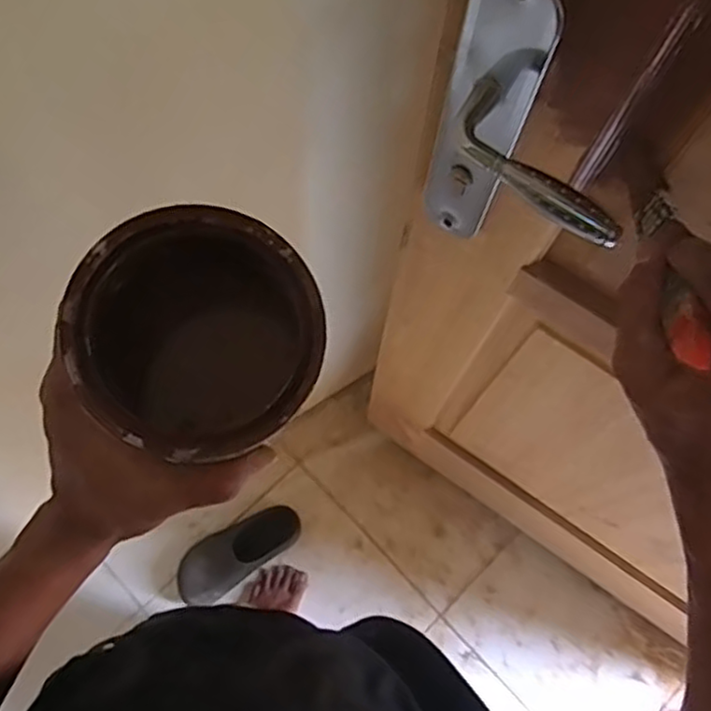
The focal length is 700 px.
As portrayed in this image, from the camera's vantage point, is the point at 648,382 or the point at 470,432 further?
the point at 470,432

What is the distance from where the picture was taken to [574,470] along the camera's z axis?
0.873m

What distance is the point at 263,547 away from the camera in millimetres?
1250

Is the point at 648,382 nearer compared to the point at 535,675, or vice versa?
the point at 648,382

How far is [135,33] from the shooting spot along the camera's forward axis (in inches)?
18.30

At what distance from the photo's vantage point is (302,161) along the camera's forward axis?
24.35 inches

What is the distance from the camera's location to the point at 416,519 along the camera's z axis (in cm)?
132.6

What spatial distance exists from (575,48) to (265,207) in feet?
1.101

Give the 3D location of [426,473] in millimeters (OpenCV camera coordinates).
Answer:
(137, 228, 1343)

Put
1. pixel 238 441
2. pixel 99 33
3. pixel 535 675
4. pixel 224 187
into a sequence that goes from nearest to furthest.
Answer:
pixel 238 441, pixel 99 33, pixel 224 187, pixel 535 675

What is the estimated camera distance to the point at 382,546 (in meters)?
1.318

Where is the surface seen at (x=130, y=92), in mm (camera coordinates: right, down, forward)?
(-161, -188, 499)

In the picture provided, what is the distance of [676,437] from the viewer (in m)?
0.320

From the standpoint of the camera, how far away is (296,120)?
569 mm

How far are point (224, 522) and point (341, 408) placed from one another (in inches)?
12.18

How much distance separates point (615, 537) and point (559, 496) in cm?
8.8

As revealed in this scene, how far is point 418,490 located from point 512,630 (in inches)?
11.84

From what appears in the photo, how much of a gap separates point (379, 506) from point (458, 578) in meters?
0.195

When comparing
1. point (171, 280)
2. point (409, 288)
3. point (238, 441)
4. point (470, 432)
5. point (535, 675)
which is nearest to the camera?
point (238, 441)

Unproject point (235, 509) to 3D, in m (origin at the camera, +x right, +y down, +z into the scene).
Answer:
(-0.226, 0.291, 1.314)

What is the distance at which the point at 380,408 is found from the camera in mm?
1150

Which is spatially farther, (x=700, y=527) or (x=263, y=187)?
(x=263, y=187)

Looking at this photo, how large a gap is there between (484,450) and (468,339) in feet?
1.172
